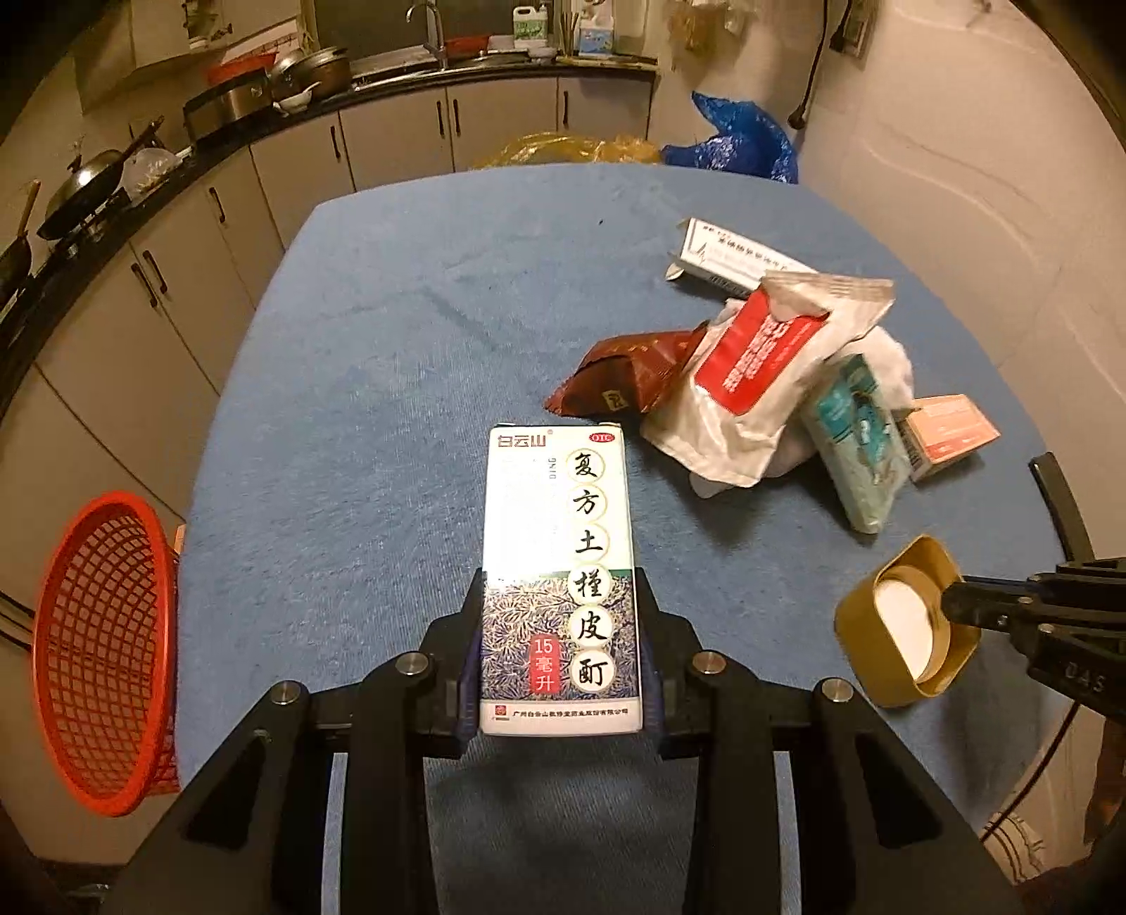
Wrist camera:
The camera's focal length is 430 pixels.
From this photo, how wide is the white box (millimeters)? ~34 millimeters
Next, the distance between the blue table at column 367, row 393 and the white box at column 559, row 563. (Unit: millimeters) ~173 millimeters
